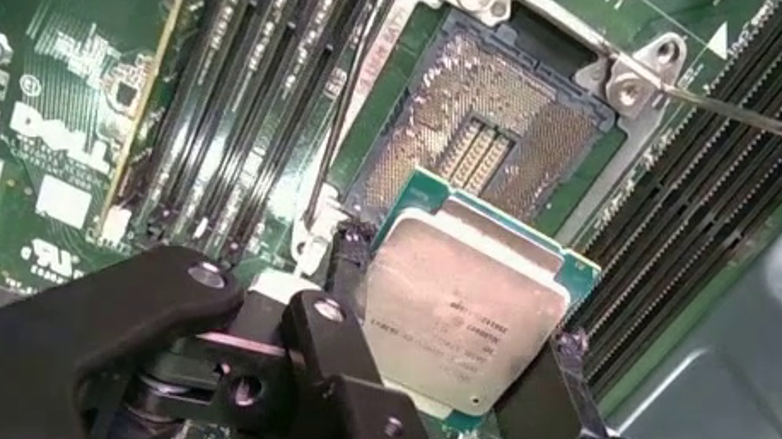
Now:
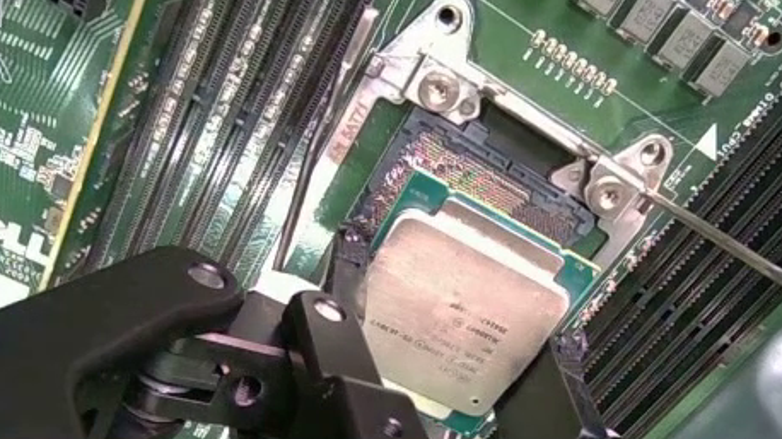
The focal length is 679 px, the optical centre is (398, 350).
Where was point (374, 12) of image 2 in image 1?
out of view
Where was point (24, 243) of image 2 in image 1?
[88, 151]
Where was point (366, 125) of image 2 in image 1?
[406, 29]
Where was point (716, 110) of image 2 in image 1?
[726, 8]
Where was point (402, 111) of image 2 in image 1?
[439, 15]
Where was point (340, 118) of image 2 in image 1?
[383, 22]
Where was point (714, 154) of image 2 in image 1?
[725, 53]
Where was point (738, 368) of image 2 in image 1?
[749, 265]
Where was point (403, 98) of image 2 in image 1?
[441, 1]
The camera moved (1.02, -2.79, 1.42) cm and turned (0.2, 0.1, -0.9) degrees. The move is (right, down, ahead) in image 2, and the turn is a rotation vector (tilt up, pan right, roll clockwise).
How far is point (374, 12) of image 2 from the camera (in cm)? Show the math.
Match in image 1: out of view, so can't triangulate
Depth by eye ≈ 14.0 cm
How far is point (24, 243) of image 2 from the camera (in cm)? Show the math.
Match in image 1: (88, 151)
Lens distortion: small
Without the rotation = (88, 151) rotated by (-0.2, -0.1, 0.9) degrees = (90, 149)
Shift in y = 149 − 243 = -94 px
Pixels from centre = 149 − 350 = -201 px
Depth = (focal length × move down − pixels from centre × move ahead) ÷ shift = (679 × (-2.79) − (-201) × 1.42) ÷ (-94) = (-1894.41 − (-285.42)) ÷ (-94) = -1608.99 ÷ (-94) = 17.1 cm
